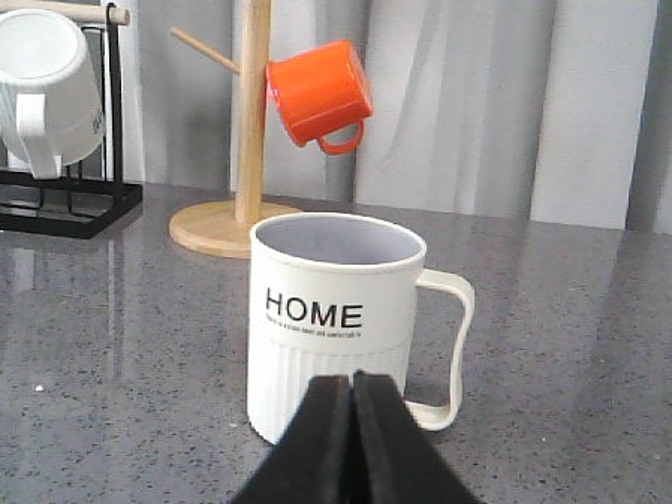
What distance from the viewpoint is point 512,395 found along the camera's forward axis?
0.417 meters

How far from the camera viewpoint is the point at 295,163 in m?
0.782

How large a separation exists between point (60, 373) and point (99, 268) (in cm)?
16.1

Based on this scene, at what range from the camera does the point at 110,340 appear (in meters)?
0.442

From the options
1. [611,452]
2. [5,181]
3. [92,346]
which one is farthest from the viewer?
[5,181]

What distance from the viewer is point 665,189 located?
0.752 meters

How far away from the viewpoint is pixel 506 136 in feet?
2.486

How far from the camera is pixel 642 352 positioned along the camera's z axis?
19.07 inches

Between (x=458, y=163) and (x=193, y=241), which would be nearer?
(x=193, y=241)

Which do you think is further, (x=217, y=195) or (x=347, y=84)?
(x=217, y=195)

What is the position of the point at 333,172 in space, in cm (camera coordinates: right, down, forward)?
(-0.3, -8.4, 78.3)

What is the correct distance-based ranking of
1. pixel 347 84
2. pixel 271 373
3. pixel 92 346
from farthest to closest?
pixel 347 84 → pixel 92 346 → pixel 271 373

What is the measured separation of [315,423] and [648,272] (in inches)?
23.82

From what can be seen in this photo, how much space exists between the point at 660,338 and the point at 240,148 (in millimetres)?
359

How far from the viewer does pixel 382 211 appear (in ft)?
2.481

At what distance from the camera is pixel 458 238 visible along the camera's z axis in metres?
0.683

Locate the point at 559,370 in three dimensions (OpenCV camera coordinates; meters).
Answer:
(0.137, 0.073, 0.452)

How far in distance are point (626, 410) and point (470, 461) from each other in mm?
114

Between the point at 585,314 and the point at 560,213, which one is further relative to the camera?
the point at 560,213

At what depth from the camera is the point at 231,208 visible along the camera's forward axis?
2.232 feet

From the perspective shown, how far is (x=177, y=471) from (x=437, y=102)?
500 millimetres

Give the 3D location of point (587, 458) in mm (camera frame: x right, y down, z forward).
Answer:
(124, 102, 363)
